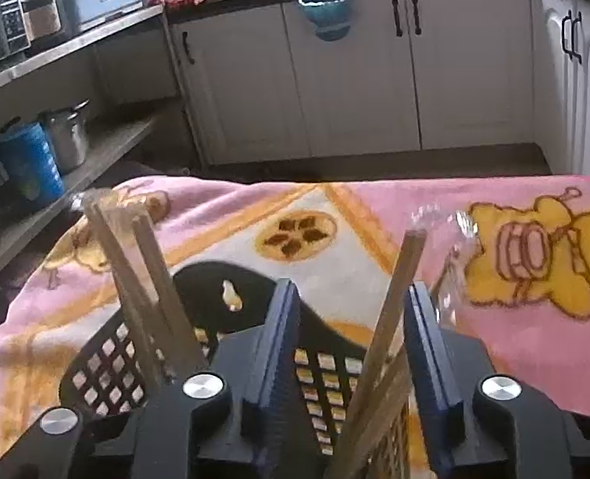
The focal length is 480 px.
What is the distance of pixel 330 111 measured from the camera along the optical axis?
5.391ft

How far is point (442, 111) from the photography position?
1.54m

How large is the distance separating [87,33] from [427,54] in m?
1.06

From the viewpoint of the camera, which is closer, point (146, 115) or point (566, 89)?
point (566, 89)

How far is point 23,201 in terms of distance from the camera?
112.7cm

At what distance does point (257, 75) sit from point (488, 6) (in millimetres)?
824

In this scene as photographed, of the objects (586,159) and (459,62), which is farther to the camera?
(459,62)

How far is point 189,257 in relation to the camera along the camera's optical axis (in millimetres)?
528

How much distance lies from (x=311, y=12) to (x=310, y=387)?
4.426ft

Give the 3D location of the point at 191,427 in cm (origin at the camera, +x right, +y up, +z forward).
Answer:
(-1.8, -3.2, 7.5)

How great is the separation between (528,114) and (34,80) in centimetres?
173.2

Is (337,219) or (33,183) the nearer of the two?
(337,219)

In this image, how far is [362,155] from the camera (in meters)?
1.72

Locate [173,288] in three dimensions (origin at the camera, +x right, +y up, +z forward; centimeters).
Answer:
(-6.3, -2.6, 24.4)

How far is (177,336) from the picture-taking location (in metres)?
0.24

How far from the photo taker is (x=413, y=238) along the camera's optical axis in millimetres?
171

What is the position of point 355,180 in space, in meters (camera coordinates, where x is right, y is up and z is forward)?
(0.212, 0.207, 1.658)

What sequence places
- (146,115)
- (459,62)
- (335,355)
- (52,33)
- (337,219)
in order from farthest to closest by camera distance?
1. (146,115)
2. (459,62)
3. (52,33)
4. (337,219)
5. (335,355)

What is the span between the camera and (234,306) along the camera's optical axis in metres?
0.24

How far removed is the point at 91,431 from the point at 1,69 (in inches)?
44.55

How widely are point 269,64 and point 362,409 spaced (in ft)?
5.06

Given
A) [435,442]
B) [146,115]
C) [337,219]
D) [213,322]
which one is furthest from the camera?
[146,115]

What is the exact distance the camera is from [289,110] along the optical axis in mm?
1680
